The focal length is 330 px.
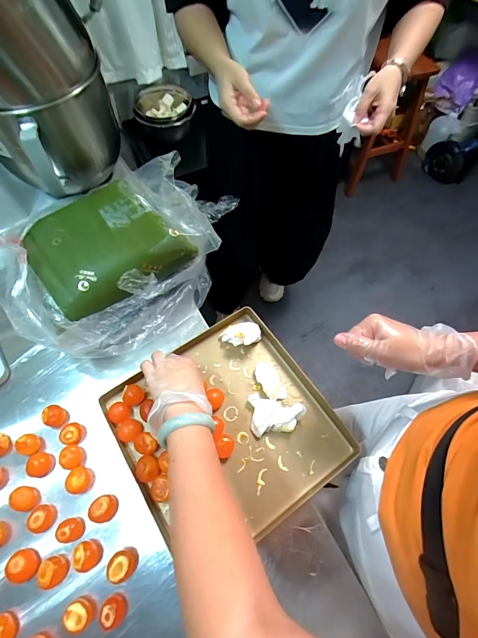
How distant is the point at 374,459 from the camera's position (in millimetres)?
401

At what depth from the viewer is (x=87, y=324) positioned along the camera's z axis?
470 mm

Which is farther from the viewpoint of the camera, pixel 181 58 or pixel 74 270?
pixel 181 58

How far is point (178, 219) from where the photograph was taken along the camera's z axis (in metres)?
0.59

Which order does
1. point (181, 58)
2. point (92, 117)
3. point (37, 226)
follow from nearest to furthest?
point (37, 226)
point (92, 117)
point (181, 58)

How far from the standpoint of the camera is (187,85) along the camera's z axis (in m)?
1.69

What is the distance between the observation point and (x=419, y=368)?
0.37 metres

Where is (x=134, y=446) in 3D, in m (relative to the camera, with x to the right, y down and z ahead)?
(-0.153, 0.186, 0.481)

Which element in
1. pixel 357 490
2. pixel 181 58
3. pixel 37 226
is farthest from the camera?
pixel 181 58

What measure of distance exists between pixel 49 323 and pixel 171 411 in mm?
225

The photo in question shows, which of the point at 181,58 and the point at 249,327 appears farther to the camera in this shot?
the point at 181,58

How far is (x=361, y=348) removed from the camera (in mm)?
376

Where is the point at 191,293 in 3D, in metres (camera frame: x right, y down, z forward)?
(-0.084, -0.045, 0.568)

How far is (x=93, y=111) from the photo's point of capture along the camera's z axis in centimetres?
56.1

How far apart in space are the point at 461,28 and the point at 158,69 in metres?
1.92

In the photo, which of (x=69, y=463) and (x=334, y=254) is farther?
(x=334, y=254)

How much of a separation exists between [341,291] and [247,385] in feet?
4.12

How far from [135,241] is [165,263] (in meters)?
0.06

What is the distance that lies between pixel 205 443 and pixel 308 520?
222mm

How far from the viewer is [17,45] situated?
44.2cm

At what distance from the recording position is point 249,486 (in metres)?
0.47

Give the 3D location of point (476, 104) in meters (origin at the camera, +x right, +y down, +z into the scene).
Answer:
(1.497, -1.354, 2.031)

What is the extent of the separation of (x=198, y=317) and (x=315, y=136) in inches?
19.71
